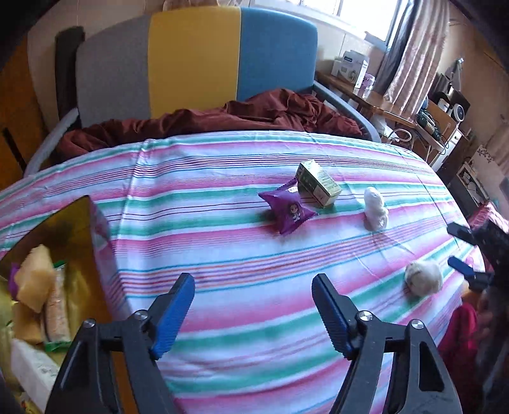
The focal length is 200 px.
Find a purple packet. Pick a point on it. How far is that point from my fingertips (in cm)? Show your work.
Where the fingertips would meet: at (253, 273), depth ≈ 13.1 cm
Purple packet: at (285, 202), depth ≈ 23.3 cm
Forward = object depth - fingertip depth = 23.3 - 13.1 = 10.2 cm
Right of the fingertips ≈ 3.9 cm
Down from the fingertips ≈ -5.9 cm
Straight-line distance = √(forward² + right² + down²) = √(10.2² + 3.9² + (-5.9)²) = 12.4 cm
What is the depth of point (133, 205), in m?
0.231
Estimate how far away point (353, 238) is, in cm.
25.3
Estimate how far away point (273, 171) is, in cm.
30.4
